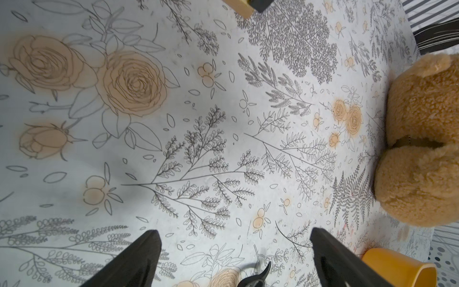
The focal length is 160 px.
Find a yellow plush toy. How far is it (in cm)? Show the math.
Pixel: (416, 179)
Edge pixels: (416, 62), (416, 225)
Size in the image = 225 - 62 = 163 px
Physical size: about 22.2 cm
Depth = focal length * physical size / size in the image = 160 * 22.2 / 163 = 21.8 cm
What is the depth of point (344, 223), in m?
0.25
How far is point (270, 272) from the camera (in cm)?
18.1
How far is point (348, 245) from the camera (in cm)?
26.4
